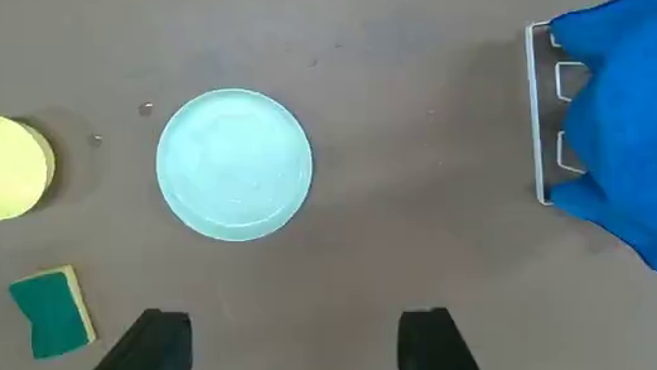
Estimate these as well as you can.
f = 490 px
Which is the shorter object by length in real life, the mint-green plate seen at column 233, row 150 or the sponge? sponge
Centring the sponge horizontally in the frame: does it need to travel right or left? right
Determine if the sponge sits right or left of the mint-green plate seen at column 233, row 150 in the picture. left
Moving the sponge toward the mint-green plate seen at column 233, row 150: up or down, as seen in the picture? up
